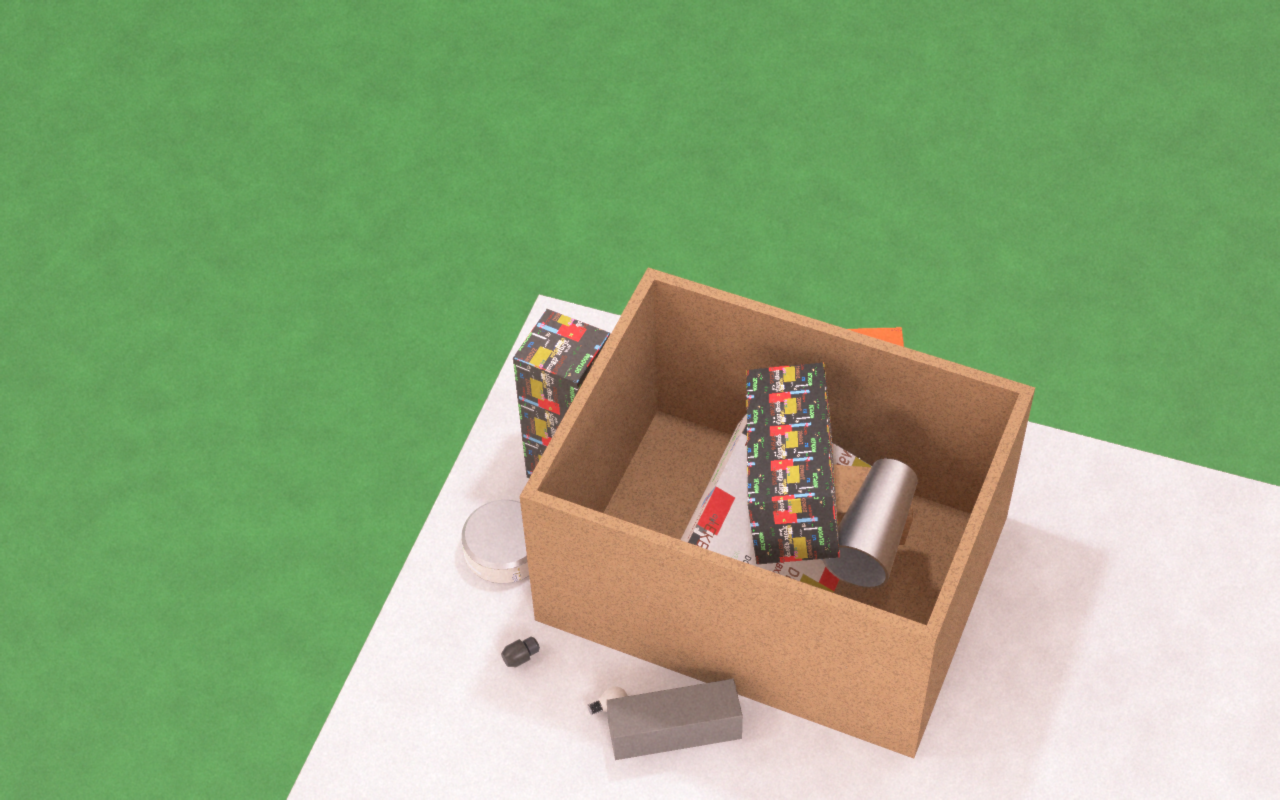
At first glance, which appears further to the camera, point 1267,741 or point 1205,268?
point 1205,268

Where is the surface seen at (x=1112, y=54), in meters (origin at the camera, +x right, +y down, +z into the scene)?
(0.872, -0.638, 3.731)

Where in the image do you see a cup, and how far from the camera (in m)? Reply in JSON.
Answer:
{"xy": [874, 525], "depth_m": 1.882}

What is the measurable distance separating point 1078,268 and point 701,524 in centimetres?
164.3

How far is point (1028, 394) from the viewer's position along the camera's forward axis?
1913 millimetres

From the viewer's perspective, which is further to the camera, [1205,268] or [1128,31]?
[1128,31]

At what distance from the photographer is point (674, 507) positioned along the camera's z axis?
210.6 cm

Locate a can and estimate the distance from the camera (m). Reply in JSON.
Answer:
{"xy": [496, 542], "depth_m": 2.047}

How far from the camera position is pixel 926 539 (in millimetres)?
2075

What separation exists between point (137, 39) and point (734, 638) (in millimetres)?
2365

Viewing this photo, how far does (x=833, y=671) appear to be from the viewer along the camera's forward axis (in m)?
1.86

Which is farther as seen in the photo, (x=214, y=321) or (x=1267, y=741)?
(x=214, y=321)

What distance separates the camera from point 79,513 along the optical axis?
316.0 centimetres

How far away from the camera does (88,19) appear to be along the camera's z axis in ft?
12.64

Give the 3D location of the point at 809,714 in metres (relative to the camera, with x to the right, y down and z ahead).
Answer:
(0.163, 0.303, 1.946)

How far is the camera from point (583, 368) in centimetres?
196.4

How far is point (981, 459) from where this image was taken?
2016 mm

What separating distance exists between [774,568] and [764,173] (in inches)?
66.92

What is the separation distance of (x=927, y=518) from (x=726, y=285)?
1368 millimetres
